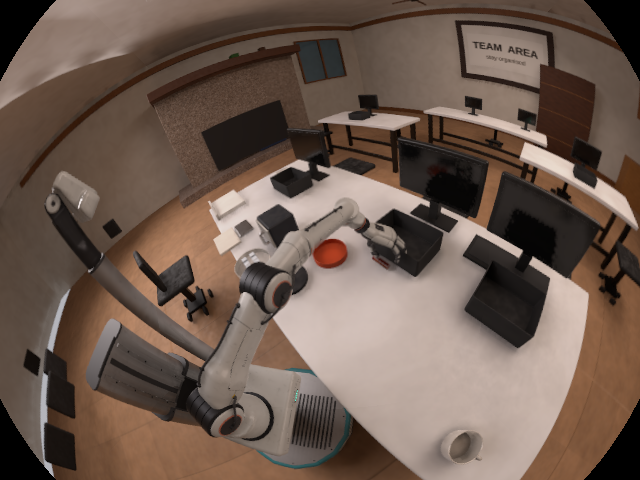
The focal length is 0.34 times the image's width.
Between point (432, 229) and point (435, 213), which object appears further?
point (435, 213)

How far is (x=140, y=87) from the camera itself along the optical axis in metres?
2.878

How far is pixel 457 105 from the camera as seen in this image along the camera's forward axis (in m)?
4.433

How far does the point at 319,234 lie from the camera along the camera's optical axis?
0.571 m

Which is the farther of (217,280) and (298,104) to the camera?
(298,104)

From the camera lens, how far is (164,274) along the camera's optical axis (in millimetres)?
1692

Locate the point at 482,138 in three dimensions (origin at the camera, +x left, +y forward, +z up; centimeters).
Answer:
(-373.1, 356.0, 233.0)

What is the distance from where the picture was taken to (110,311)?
2.151m

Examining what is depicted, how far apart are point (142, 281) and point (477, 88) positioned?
842.6 cm

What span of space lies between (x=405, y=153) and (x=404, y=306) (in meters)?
0.738

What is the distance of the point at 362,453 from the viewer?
815mm

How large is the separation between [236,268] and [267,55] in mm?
4722

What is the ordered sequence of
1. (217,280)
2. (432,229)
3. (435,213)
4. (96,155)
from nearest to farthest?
(432,229)
(435,213)
(217,280)
(96,155)

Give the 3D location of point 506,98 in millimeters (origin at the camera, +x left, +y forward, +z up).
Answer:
(-4709, 3099, 3572)

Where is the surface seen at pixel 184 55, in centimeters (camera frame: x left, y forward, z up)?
(327.3, 307.1, 445.6)

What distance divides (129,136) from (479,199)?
20.752ft

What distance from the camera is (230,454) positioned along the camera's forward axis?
86.7 centimetres

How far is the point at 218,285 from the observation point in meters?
2.111

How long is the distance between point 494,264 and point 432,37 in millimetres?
6805

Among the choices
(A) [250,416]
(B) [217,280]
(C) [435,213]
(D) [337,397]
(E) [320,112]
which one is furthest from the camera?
(E) [320,112]

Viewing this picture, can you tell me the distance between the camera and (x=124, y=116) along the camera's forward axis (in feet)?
9.761

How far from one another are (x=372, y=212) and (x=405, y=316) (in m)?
0.671

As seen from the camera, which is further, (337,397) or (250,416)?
(337,397)
